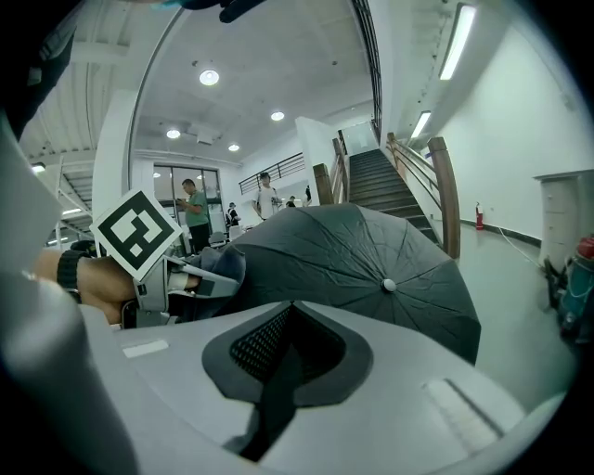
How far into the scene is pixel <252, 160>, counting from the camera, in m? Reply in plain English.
Around 7.29 m.
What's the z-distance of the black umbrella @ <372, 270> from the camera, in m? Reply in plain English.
It's about 0.21 m away.
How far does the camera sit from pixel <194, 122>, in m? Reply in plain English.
Around 4.14 m.
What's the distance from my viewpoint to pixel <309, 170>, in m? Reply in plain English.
Roughly 1.65 m from the viewpoint.
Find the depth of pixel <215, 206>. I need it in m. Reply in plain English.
It's 7.02 m away.
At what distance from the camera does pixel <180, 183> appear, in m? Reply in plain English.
Looks like 5.47 m.
